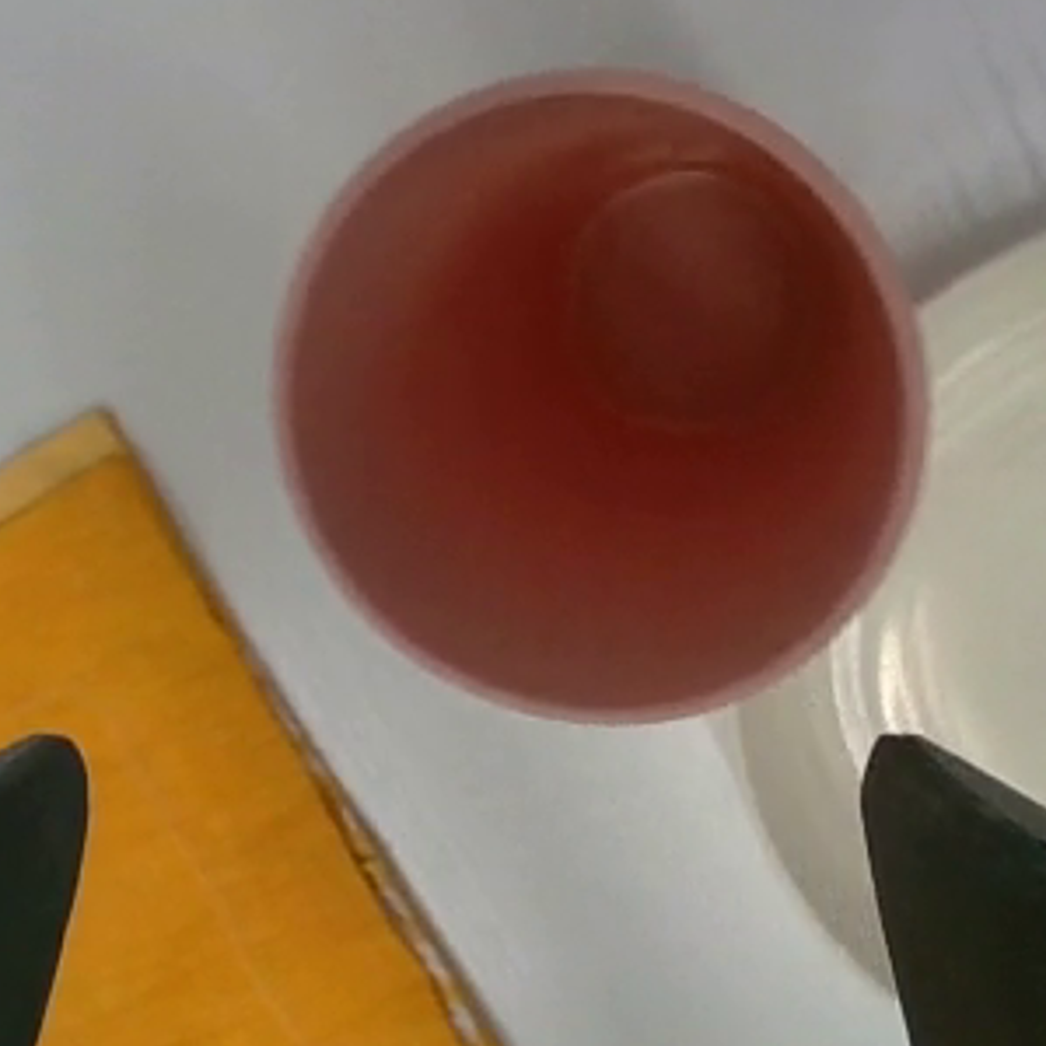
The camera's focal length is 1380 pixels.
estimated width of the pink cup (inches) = 3
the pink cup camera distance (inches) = 12
